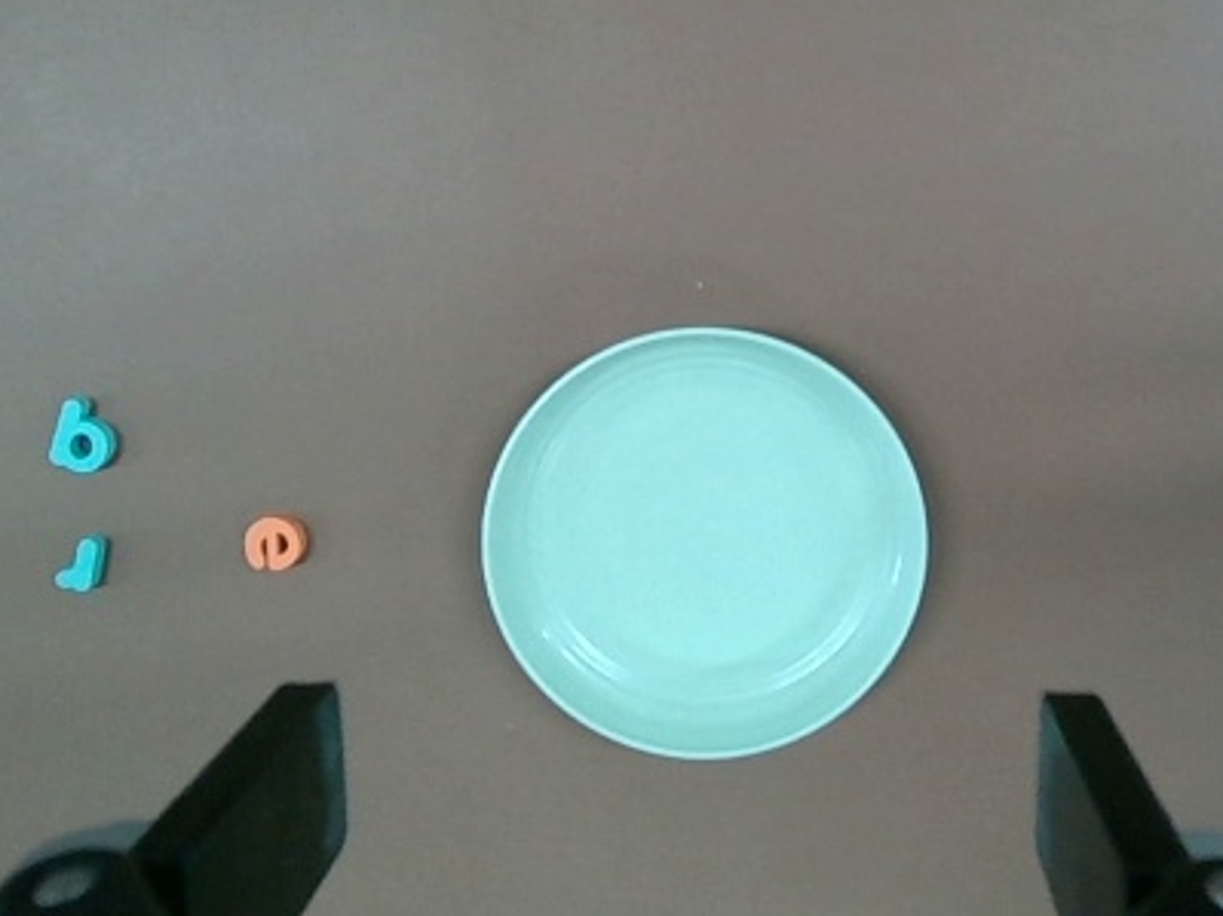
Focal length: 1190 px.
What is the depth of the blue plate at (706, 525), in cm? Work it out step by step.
True span ≈ 19.8 cm
Edges: (550, 389), (858, 697)
Apparent span = √((858 − 550)² + (697 − 389)²) = 436 px
Depth = focal length × true span ÷ apparent span = 1190 × 19.8 ÷ 436 = 54.0 cm
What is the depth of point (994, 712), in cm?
56.4
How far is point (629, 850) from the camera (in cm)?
56.9
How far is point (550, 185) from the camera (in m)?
0.536
